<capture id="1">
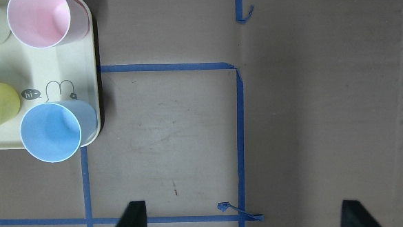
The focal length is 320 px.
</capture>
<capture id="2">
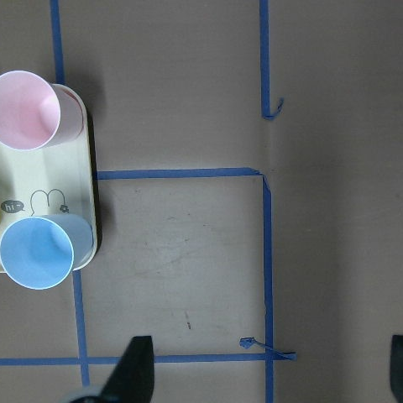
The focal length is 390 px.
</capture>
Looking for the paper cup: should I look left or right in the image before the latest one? left
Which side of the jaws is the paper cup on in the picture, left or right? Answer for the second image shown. left
